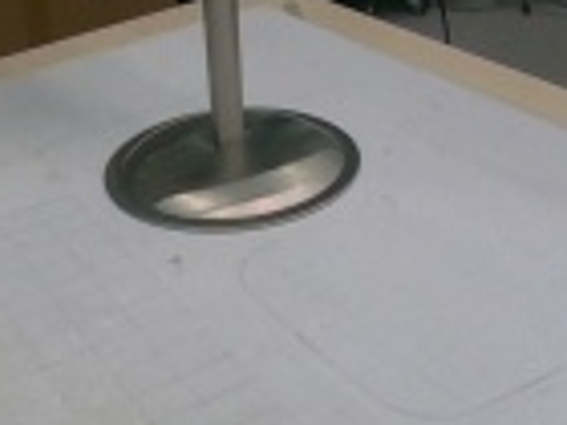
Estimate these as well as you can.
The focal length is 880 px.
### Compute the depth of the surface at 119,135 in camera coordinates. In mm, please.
Approximately 573 mm.

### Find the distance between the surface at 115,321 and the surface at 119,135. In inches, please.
Approximately 7.9 in.

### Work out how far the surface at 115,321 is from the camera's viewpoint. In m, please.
Approximately 0.402 m.

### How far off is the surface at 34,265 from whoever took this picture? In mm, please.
Approximately 445 mm.

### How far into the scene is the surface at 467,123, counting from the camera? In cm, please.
Approximately 56.4 cm.

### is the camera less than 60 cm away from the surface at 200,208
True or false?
True.

